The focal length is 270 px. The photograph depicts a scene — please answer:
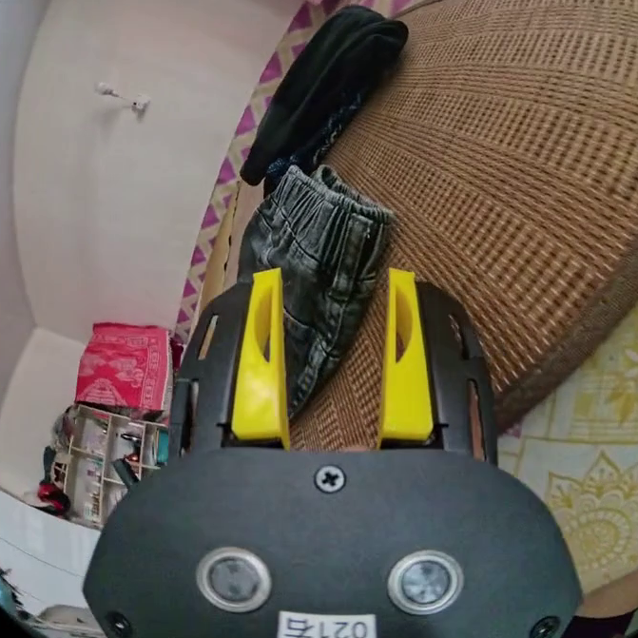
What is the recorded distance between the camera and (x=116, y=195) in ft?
6.286

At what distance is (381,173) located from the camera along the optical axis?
10.25 inches

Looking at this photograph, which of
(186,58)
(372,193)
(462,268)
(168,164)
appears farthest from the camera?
(168,164)

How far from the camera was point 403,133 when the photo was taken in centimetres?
23.6

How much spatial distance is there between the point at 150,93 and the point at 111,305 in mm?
2404

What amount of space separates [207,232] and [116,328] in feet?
6.363

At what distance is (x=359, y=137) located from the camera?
1.047ft

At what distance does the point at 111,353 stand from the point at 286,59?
352.2 cm

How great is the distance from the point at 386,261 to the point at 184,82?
7.620 ft

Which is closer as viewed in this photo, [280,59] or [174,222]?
[280,59]

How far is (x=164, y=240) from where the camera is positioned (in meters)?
2.333

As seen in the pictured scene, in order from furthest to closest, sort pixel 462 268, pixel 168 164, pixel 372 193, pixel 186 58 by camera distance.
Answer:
pixel 168 164, pixel 186 58, pixel 372 193, pixel 462 268

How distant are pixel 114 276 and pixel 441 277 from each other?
3341 mm

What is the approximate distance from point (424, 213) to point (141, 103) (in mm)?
2480

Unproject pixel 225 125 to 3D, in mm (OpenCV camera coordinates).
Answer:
(-767, -1461, 1696)

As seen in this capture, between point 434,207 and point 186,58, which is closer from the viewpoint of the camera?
point 434,207

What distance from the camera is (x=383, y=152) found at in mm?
264

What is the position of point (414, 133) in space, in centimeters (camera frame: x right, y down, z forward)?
(9.5, -18.5, 22.0)

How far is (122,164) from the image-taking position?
1735 millimetres

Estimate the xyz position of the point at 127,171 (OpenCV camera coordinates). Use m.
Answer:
(-1.707, -1.187, 1.796)

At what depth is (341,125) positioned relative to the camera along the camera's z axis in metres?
0.341

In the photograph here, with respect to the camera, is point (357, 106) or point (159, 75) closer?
point (357, 106)

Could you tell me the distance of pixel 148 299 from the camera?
9.253 ft
